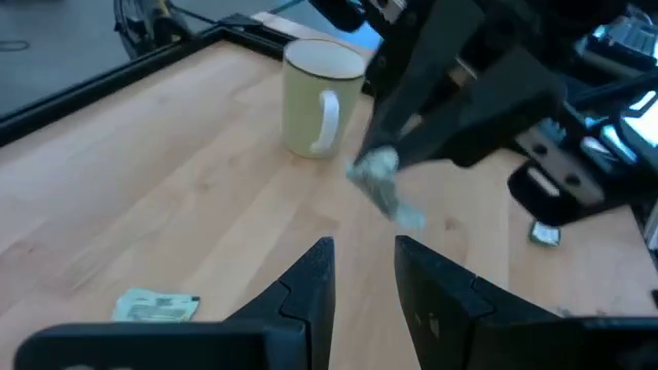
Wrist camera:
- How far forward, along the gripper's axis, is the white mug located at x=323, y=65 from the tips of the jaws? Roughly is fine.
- About 28 cm
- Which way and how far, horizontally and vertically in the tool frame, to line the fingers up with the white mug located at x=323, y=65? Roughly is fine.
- Left by 2 cm / up by 6 cm
